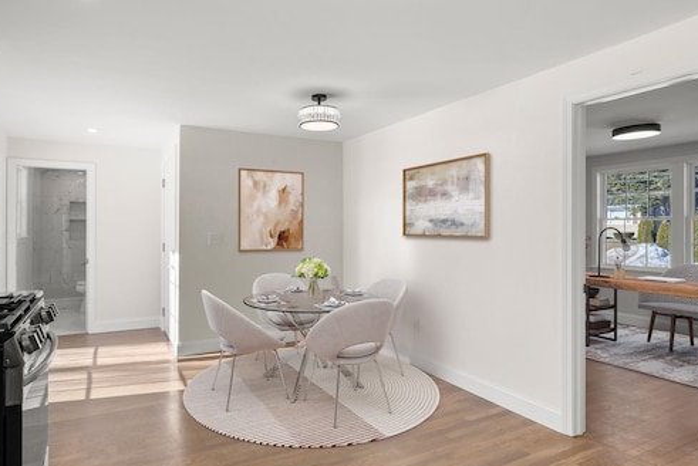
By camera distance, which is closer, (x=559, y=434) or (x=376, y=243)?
(x=559, y=434)

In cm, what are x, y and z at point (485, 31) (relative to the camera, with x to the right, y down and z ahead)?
(74, -110, 261)

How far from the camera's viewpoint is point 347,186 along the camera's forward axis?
18.4 feet

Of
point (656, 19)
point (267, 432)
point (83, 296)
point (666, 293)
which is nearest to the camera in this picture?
point (656, 19)

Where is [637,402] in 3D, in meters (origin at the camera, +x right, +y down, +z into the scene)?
(2.16, 1.28, 3.68)

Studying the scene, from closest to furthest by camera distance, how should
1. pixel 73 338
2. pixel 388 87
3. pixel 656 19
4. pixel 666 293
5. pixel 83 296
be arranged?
pixel 656 19
pixel 388 87
pixel 666 293
pixel 73 338
pixel 83 296

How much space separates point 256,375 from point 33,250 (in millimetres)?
4467

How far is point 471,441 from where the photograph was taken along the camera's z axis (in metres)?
2.94

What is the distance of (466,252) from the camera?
12.8 ft

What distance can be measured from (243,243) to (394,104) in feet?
7.21

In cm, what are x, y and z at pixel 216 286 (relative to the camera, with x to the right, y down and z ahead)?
(-141, 56, 489)

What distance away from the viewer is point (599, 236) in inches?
259

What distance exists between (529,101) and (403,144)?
58.4 inches

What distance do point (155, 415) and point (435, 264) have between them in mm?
2556

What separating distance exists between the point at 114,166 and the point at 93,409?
347 cm

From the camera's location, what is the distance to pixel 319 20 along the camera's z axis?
7.94 ft

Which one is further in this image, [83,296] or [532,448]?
[83,296]

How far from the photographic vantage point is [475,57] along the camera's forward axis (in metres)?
2.99

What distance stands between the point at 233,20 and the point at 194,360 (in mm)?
3329

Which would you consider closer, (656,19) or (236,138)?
(656,19)

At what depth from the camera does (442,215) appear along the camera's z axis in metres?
4.13

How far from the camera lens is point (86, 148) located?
5.57 meters

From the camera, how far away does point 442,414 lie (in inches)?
131
